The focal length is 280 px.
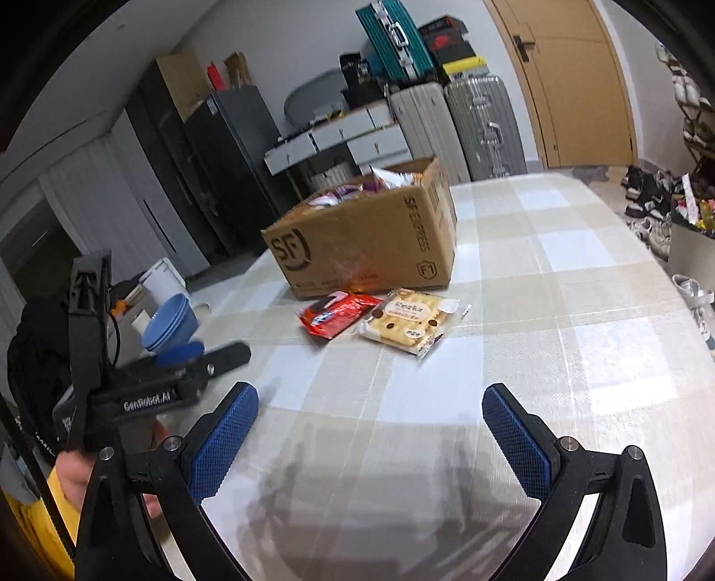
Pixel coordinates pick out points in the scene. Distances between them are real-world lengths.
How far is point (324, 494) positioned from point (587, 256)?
29.2 cm

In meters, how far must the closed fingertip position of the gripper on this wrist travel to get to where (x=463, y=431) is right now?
0.065

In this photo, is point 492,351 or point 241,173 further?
point 241,173

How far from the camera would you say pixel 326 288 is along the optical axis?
309mm

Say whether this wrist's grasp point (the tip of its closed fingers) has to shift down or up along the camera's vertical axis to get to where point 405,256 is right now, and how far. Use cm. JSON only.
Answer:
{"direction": "up", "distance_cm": 8.4}

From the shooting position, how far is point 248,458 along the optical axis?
0.595ft

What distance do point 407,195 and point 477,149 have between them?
1380 mm

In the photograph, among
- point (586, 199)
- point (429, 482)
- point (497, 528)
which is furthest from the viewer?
point (586, 199)

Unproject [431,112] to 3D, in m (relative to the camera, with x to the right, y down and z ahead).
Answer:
(0.319, -1.041, 1.153)

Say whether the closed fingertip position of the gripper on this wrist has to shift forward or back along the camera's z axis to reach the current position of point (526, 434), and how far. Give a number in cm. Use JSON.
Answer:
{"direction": "back", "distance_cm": 5.9}

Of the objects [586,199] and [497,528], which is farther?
[586,199]

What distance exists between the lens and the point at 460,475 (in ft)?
0.401

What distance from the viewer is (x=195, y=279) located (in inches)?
105.02

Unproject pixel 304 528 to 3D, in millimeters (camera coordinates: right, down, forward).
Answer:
(-41, 134, 124)

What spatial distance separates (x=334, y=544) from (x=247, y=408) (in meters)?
0.100

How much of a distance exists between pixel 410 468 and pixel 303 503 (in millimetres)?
73

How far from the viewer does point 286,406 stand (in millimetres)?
214

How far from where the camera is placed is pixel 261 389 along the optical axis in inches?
9.51

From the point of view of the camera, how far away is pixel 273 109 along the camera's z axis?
5.511ft

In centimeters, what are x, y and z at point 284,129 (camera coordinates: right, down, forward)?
(-69.4, -145.2, 179.5)

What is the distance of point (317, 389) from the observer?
0.215 meters

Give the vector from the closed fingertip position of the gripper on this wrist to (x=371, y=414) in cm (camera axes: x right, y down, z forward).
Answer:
(-0.1, 3.6, 5.0)

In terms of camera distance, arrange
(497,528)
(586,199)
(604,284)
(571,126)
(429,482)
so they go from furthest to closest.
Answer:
(571,126), (586,199), (604,284), (429,482), (497,528)

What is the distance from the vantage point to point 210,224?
2200 millimetres

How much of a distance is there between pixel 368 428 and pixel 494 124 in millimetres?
1515

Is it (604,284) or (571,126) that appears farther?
(571,126)

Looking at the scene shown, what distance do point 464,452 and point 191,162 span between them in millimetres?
2651
